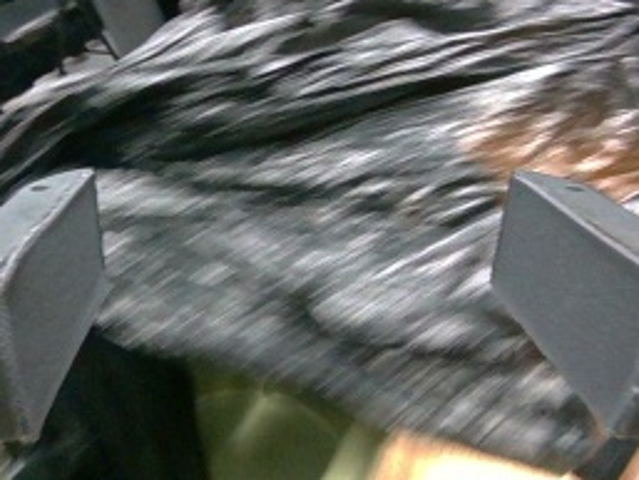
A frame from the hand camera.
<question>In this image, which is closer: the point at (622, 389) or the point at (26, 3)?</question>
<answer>In the comparison between the point at (622, 389) and the point at (26, 3), the closer to the camera is the point at (622, 389).</answer>
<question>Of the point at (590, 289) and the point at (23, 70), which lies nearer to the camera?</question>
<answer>Between the point at (590, 289) and the point at (23, 70), the one closer to the camera is the point at (590, 289).</answer>
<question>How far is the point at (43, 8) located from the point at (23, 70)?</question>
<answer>Straight-line distance, the point at (43, 8) to the point at (23, 70): 1.5 feet.</answer>
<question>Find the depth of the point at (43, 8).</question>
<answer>The point at (43, 8) appears at a camera distance of 5.7 feet.</answer>
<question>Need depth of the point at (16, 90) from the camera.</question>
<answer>The camera is separated from the point at (16, 90) by 6.8 feet.</answer>
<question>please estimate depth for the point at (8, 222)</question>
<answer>The camera is separated from the point at (8, 222) by 0.3 feet.</answer>
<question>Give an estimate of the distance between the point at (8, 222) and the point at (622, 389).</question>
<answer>The point at (8, 222) and the point at (622, 389) are 0.3 feet apart.</answer>
